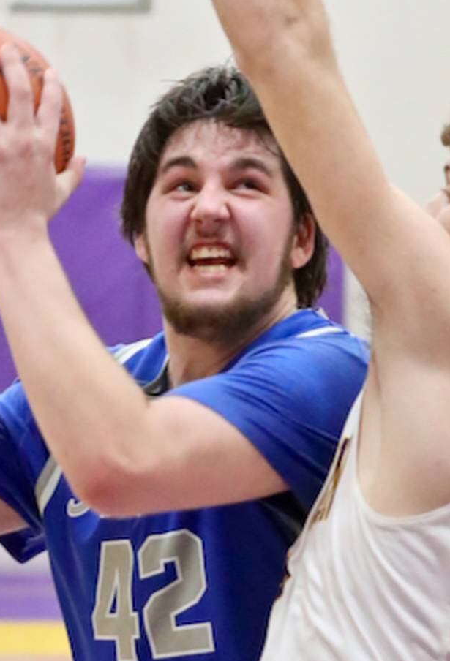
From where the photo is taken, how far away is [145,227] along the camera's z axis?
2.86 m

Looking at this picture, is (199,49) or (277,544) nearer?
(277,544)

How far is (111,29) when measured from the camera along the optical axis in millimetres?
16933

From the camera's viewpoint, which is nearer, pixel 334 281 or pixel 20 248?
pixel 20 248

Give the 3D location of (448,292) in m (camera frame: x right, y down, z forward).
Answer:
(0.25, -0.04, 2.27)

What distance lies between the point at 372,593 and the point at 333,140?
1.71 ft

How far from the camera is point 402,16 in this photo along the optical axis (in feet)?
57.0

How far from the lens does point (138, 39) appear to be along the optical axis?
16963 mm

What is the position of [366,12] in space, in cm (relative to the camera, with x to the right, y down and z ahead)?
(121, -272, 1734)

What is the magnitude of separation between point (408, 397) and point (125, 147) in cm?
1471

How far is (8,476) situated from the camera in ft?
9.94

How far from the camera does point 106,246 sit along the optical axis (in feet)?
52.1

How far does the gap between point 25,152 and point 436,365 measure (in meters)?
0.54

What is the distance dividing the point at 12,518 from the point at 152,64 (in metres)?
14.1

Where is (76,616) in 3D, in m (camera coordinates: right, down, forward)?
(-0.21, 0.40, 2.80)

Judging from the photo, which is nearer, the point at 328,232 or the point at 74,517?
the point at 328,232

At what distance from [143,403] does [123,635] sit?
0.55 metres

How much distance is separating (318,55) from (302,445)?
49 cm

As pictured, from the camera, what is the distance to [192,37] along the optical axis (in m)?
17.0

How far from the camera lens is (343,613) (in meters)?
2.33

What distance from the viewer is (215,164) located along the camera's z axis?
108 inches

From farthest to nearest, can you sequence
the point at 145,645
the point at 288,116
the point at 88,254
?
1. the point at 88,254
2. the point at 145,645
3. the point at 288,116

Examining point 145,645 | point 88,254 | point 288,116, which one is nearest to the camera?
point 288,116
